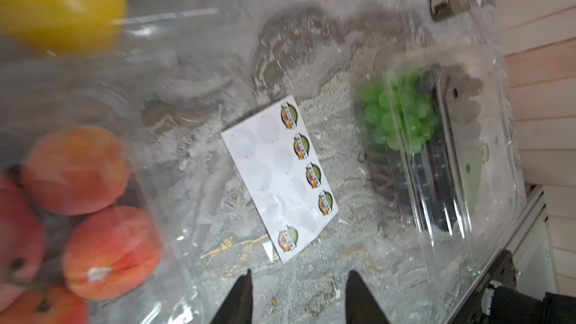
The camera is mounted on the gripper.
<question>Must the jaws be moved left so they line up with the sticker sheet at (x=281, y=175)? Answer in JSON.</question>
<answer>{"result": true}</answer>
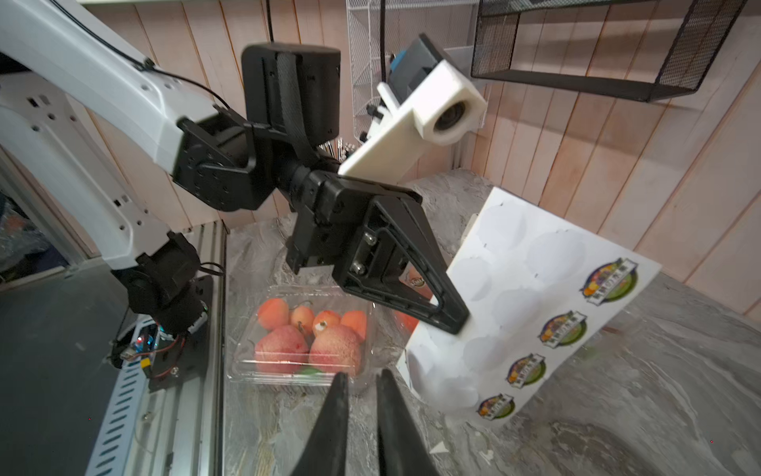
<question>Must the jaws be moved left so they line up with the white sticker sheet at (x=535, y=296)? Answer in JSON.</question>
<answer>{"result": false}</answer>
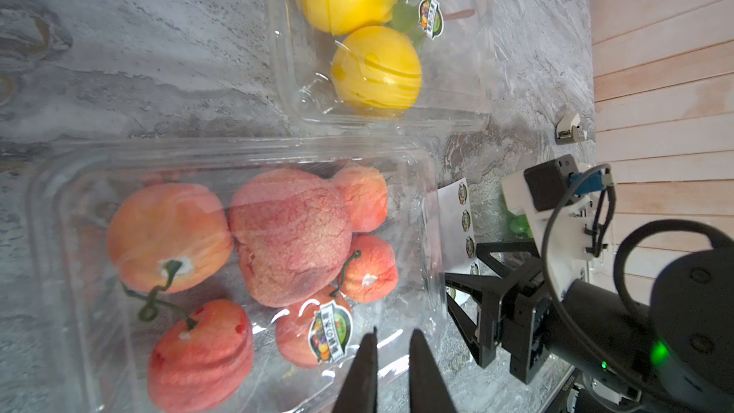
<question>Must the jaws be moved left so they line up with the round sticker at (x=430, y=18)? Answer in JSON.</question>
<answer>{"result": false}</answer>
